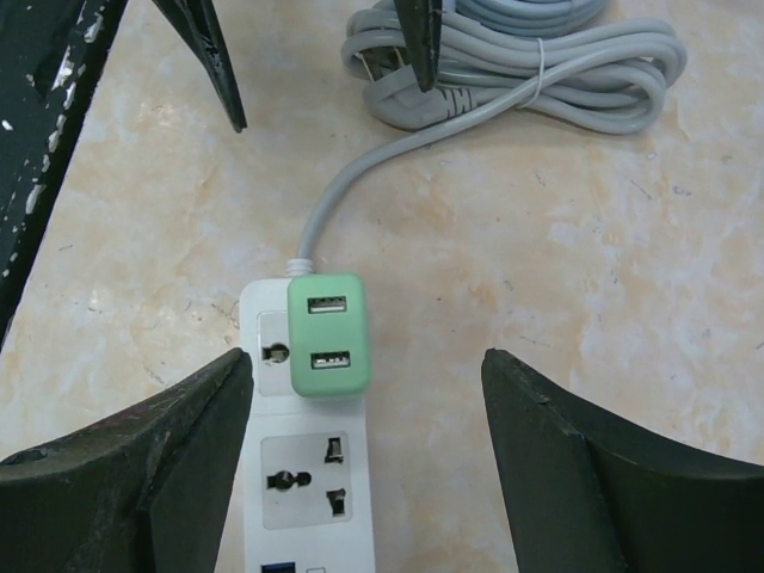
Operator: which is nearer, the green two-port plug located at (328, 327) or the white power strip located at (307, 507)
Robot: the green two-port plug
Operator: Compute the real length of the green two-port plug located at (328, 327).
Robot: approx. 3.9 cm
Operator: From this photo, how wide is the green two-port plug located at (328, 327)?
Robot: approx. 2.5 cm
